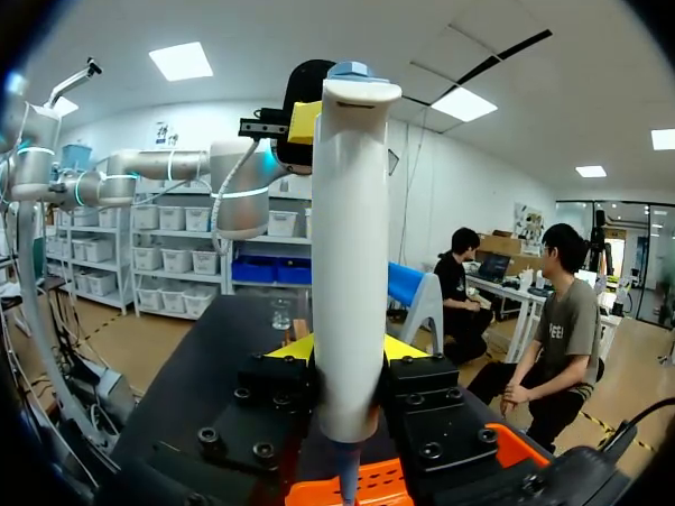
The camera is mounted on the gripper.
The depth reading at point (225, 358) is 1.7 feet.
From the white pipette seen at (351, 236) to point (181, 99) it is 11.3 feet.
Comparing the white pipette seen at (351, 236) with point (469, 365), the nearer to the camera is the white pipette seen at (351, 236).
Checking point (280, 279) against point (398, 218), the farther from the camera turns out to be point (398, 218).
